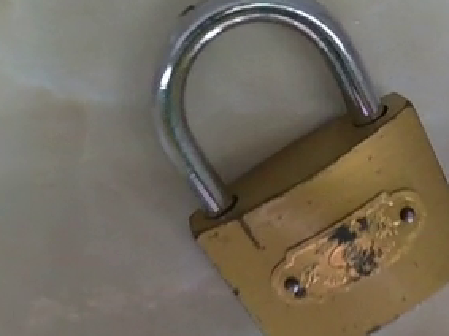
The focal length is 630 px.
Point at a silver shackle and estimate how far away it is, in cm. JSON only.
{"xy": [243, 3], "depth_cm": 10.7}
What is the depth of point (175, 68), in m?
0.106
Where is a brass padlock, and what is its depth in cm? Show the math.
Pixel: (343, 232)
Edges: (193, 7), (398, 314)
Size in pixels = √((398 − 193)² + (314 − 7)²) = 369 px
Real size ≈ 7.1 cm
Distance = focal length × real size ÷ size in pixels = 630 × 7.1 ÷ 369 = 12.1 cm
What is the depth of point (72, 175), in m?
0.118
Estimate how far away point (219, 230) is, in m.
0.115
